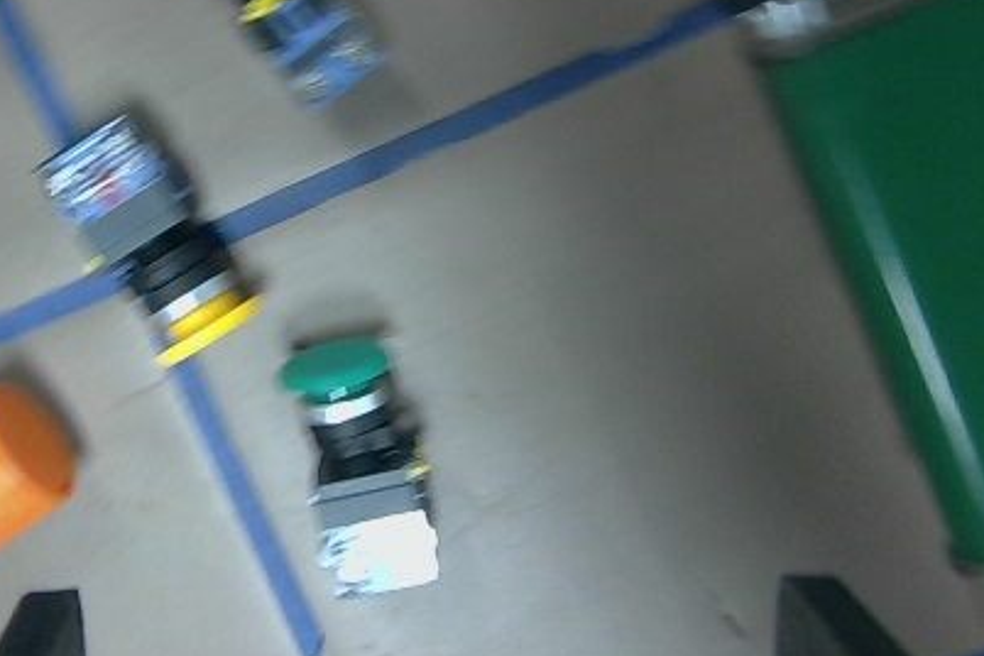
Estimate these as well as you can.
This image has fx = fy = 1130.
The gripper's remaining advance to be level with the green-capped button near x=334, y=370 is 7.8 in.
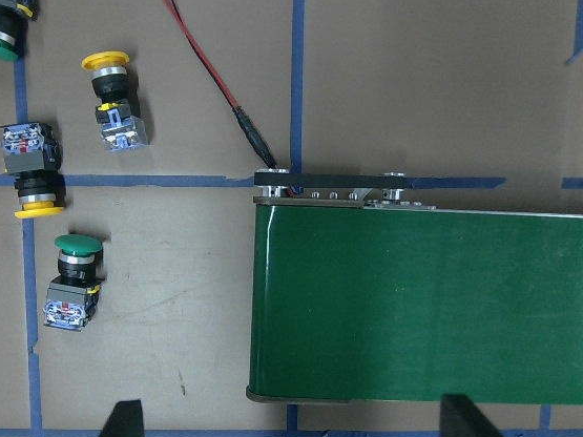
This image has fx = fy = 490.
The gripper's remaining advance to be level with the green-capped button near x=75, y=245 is 9.8 in.
